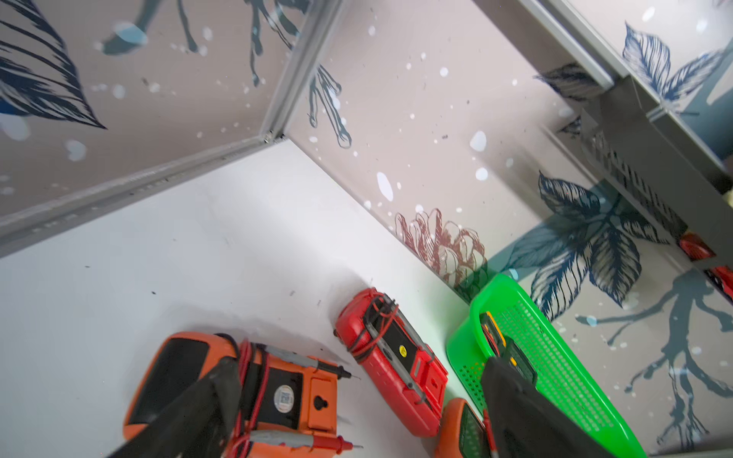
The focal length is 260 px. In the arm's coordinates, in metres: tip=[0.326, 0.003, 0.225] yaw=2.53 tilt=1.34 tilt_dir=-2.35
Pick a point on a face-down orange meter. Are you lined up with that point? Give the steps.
Face-down orange meter: pixel (321, 400)
Where the gripper would land if it went straight down: (215, 451)
Error right in the image ≈ 0.076 m
Error up in the image ≈ 0.038 m
Image right, in the arm's axes = (cos(yaw), sin(yaw)) = (cos(2.53), sin(2.53)) = (-0.819, 0.574)
Image up, in the arm's axes = (-sin(yaw), cos(yaw)) = (-0.574, -0.819)
Move = error right · image right + error up · image up = 0.076 · (-0.819, 0.574) + 0.038 · (-0.574, -0.819) = (-0.084, 0.013) m
Goal = tip + move = (0.326, 0.003) + (-0.084, 0.013) = (0.242, 0.016) m
Length of the move = √((-0.084)² + 0.013²) = 0.085 m
Lined up (within 0.02 m)? 0.085 ≥ 0.02, so no
